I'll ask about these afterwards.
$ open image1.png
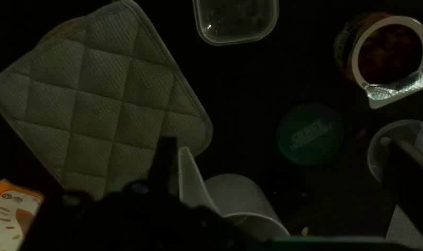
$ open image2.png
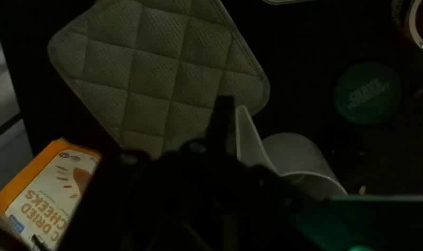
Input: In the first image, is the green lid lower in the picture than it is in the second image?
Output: Yes.
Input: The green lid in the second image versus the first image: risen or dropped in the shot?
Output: Risen.
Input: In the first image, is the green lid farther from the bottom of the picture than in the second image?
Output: No.
